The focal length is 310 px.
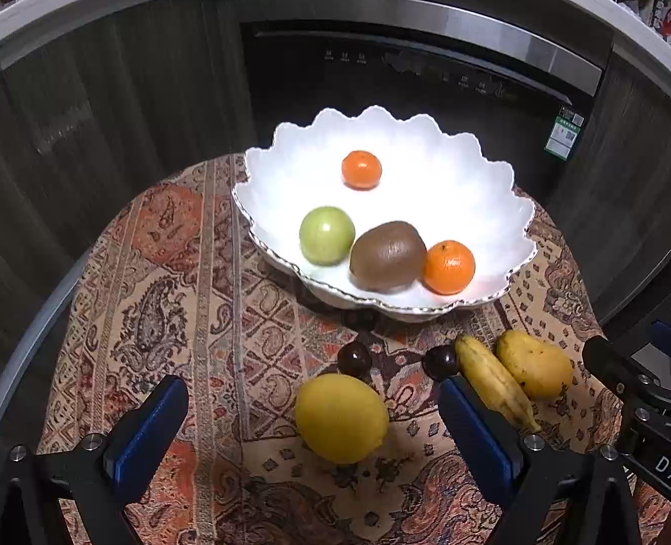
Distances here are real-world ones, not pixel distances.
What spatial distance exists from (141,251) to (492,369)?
0.362 m

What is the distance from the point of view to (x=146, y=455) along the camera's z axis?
0.065m

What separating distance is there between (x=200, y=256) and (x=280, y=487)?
0.746 ft

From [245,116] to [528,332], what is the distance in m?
0.632

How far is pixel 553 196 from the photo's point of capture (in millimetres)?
436

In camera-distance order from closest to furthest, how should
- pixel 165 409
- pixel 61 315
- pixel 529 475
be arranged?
pixel 529 475, pixel 165 409, pixel 61 315

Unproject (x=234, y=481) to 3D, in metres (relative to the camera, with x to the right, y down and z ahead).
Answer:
(-0.069, 0.146, 0.171)

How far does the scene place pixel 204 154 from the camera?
0.550m

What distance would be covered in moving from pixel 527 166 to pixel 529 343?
1.180 ft

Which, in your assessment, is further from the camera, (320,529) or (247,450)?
(247,450)

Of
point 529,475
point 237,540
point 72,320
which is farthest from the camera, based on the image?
point 72,320

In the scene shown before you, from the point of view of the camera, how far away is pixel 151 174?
443mm

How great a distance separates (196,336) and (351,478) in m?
0.169

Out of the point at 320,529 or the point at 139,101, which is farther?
the point at 139,101

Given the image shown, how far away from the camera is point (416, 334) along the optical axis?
25.1 cm

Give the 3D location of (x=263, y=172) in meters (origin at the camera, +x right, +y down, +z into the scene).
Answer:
(-0.071, -0.102, 0.296)

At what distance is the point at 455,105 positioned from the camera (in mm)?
412

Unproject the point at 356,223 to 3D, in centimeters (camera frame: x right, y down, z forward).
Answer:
(2.2, -5.1, 31.9)

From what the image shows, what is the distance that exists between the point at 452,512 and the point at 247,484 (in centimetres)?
15.0

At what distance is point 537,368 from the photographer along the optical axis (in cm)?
19.6

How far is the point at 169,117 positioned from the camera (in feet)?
1.396

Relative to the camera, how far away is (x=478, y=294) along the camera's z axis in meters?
0.226

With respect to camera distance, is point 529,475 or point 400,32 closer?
point 529,475
